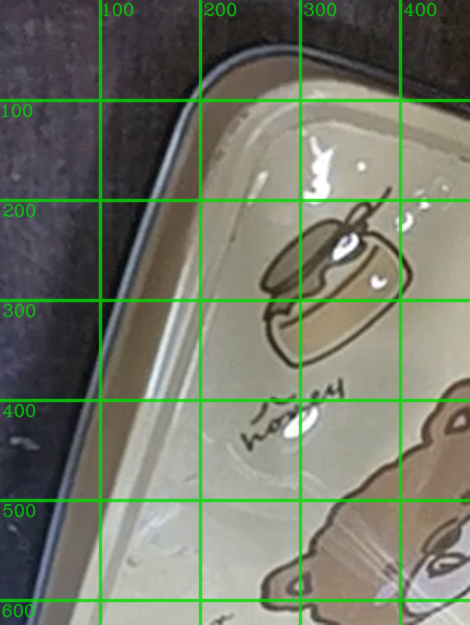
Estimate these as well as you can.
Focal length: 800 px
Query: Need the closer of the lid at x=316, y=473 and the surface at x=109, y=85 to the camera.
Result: the surface at x=109, y=85
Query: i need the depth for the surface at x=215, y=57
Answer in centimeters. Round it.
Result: 9 centimeters
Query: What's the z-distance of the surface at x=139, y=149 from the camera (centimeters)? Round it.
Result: 10 centimeters
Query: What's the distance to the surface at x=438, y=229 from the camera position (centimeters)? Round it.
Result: 10 centimeters
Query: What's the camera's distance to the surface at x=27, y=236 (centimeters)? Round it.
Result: 10 centimeters
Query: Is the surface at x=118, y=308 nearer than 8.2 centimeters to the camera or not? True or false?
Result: false
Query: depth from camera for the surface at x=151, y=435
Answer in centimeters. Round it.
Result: 10 centimeters
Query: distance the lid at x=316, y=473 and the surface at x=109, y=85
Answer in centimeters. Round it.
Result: 6 centimeters
